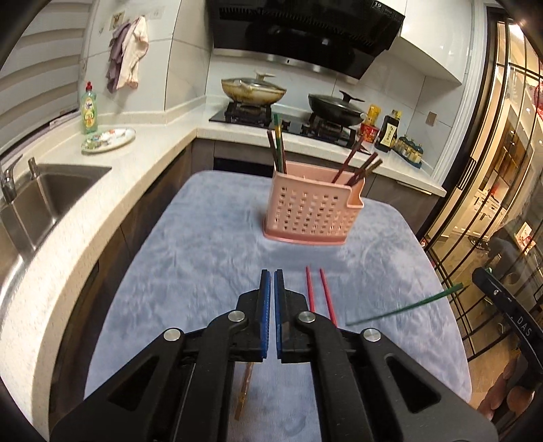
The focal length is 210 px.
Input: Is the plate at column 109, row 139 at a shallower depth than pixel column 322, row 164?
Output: Yes.
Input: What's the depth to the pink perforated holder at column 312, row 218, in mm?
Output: Approximately 388 mm.
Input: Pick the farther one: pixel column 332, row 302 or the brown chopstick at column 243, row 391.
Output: Looks like pixel column 332, row 302.
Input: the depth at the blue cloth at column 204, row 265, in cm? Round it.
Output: I'd say 34 cm.
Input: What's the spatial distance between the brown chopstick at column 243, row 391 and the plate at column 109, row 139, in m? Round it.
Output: Somewhere around 0.75 m.
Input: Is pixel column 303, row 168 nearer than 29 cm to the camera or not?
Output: No.
